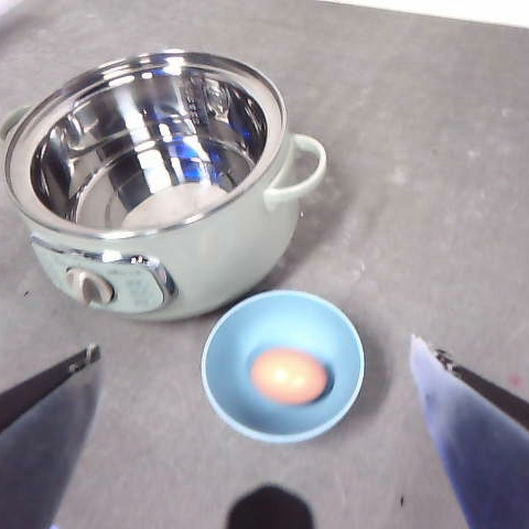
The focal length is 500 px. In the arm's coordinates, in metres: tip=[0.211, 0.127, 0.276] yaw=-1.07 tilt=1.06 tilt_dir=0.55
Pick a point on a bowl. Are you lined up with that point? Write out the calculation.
Bowl: at (277, 319)
Where the gripper would land, going straight down: below the picture
Gap right in the picture ≈ -0.003 m
Gap up in the picture ≈ 0.161 m
Picture right, in the arm's axes = (cos(yaw), sin(yaw)) = (cos(-1.07), sin(-1.07)) = (0.480, -0.877)
Picture up, in the arm's axes = (-sin(yaw), cos(yaw)) = (0.877, 0.480)
Move = gap right × picture right + gap up × picture up = -0.003 × (0.480, -0.877) + 0.161 × (0.877, 0.480) = (0.140, 0.080) m
Goal = tip + move = (0.211, 0.127) + (0.140, 0.080) = (0.351, 0.207) m
Distance to move = √(0.140² + 0.080²) = 0.161 m
Lined up (within 0.02 m)? 0.161 ≥ 0.02, so no
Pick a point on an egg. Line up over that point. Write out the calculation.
Egg: at (289, 375)
Where the gripper would land, going straight down: below the picture
Gap right in the picture ≈ 0.005 m
Gap up in the picture ≈ 0.110 m
Picture right, in the arm's axes = (cos(yaw), sin(yaw)) = (cos(-1.07), sin(-1.07)) = (0.480, -0.877)
Picture up, in the arm's axes = (-sin(yaw), cos(yaw)) = (0.877, 0.480)
Move = gap right × picture right + gap up × picture up = 0.005 × (0.480, -0.877) + 0.110 × (0.877, 0.480) = (0.099, 0.048) m
Goal = tip + move = (0.211, 0.127) + (0.099, 0.048) = (0.310, 0.175) m
Distance to move = √(0.099² + 0.048²) = 0.110 m
Lined up before the move (within 0.02 m)? 0.110 ≥ 0.02, so no
